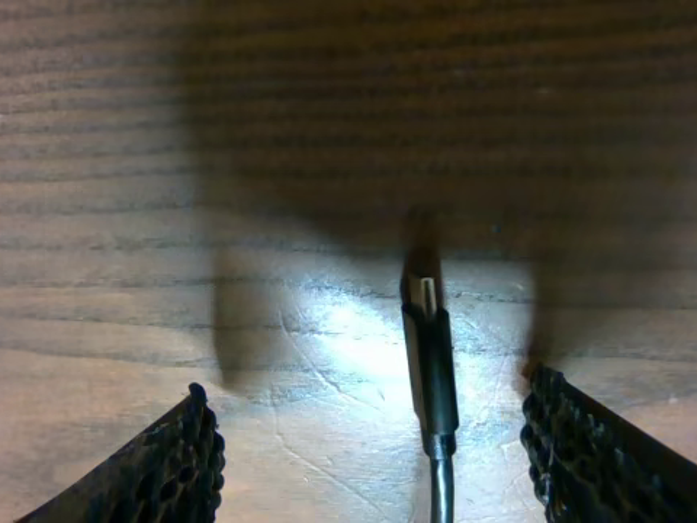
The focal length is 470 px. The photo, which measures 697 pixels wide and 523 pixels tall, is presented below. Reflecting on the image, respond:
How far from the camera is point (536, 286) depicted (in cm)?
8.8

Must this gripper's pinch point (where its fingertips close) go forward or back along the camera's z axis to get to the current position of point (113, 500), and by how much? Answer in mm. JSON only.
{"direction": "back", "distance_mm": 29}

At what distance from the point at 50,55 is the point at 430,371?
0.275ft

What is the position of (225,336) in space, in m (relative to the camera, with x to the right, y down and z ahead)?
(-0.026, 0.016, 0.101)

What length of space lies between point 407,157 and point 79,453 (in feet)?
0.378

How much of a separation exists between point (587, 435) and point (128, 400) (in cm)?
9.9

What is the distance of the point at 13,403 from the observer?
11.8 centimetres

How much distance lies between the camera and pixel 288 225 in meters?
0.087

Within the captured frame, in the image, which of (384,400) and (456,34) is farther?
(384,400)

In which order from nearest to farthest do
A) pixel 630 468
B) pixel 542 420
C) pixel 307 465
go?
pixel 630 468
pixel 542 420
pixel 307 465

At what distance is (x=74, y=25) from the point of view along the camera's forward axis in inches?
2.96

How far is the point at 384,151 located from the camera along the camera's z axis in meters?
0.079

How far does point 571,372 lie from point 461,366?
23 mm

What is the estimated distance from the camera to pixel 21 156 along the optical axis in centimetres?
8.7

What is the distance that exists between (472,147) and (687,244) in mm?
42

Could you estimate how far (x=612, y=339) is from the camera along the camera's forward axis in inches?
3.59

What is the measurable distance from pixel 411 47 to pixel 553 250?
4.3cm

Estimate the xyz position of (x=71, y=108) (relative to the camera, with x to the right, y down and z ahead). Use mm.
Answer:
(-48, -26, 81)

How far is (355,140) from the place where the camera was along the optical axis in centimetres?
7.9

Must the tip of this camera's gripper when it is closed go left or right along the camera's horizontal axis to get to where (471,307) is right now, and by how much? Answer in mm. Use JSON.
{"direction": "right", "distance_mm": 22}

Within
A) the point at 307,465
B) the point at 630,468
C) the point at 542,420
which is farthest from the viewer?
the point at 307,465

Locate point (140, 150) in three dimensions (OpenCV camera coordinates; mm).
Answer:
(-37, -20, 84)

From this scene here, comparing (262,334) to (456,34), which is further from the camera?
(262,334)

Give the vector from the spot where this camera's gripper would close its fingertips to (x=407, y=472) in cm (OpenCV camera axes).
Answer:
(1.3, 1.7, 2.0)

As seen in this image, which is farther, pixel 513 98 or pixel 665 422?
pixel 665 422

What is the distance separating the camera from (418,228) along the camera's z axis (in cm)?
8.5

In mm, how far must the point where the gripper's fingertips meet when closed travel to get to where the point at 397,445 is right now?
21
